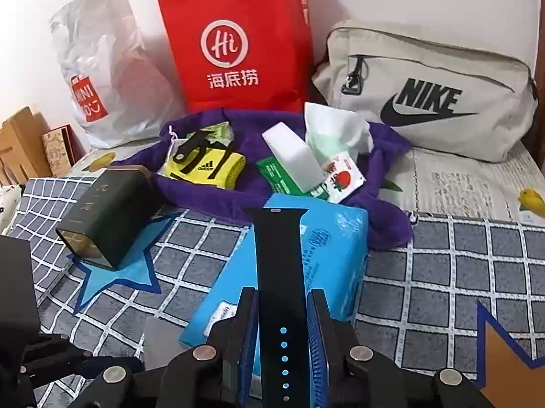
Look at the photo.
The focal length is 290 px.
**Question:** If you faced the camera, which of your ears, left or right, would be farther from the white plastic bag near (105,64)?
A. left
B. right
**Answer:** A. left

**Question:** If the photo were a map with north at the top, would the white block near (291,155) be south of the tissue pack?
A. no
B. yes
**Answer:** A. no

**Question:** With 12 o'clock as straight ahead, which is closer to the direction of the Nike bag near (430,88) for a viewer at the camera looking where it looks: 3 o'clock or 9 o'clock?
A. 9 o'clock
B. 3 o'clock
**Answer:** B. 3 o'clock

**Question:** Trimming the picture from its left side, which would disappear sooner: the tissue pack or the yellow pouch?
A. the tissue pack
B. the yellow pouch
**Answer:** B. the yellow pouch

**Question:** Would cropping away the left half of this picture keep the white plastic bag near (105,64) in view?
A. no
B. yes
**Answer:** A. no

